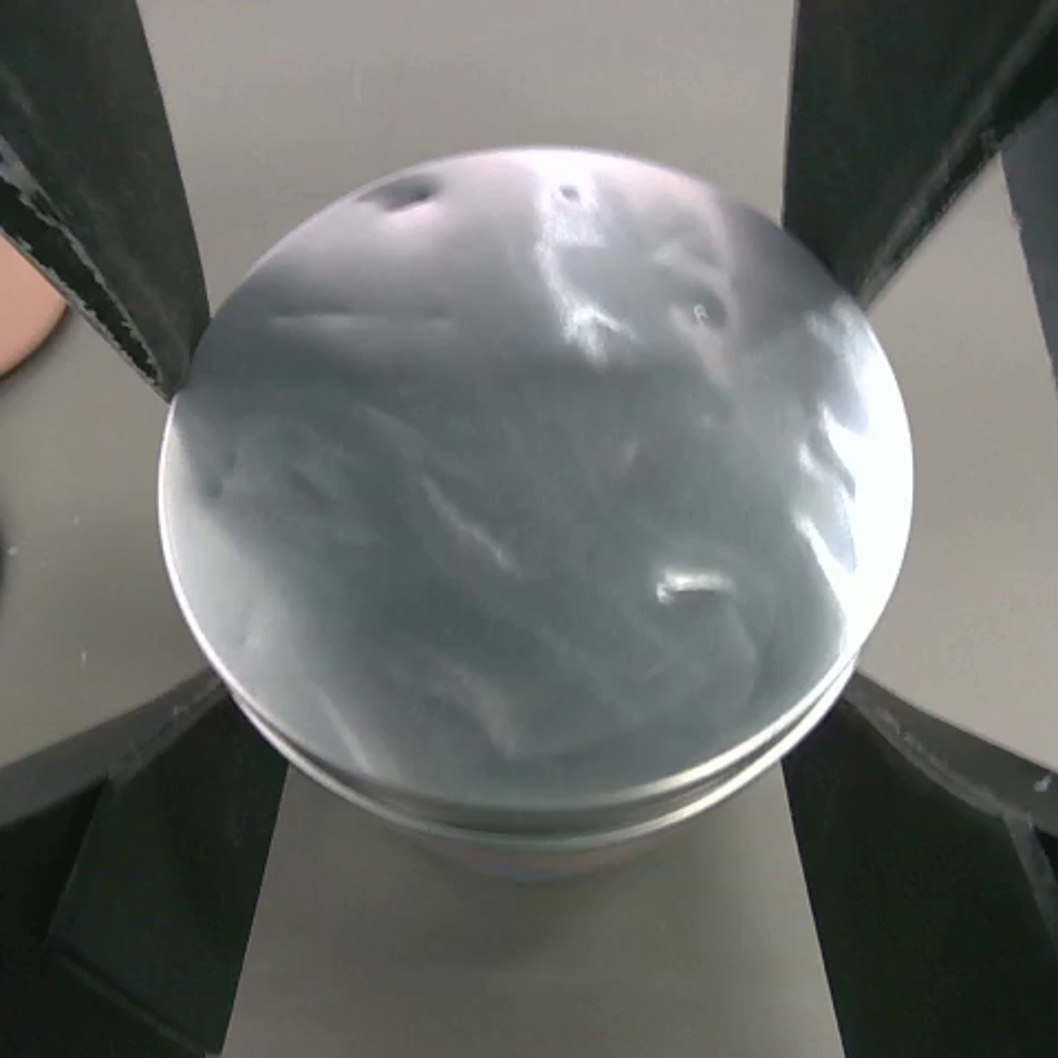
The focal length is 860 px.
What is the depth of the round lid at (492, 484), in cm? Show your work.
Real span ≈ 7.7 cm
Edges: (162, 484), (909, 484)
Span in pixels = 909 − 162 = 747 px
Distance from the camera = focal length × real span ÷ span in pixels = 860 × 7.7 ÷ 747 = 8.9 cm
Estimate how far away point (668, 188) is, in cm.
10.0
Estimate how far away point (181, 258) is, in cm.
10.5
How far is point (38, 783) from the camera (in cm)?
8.0
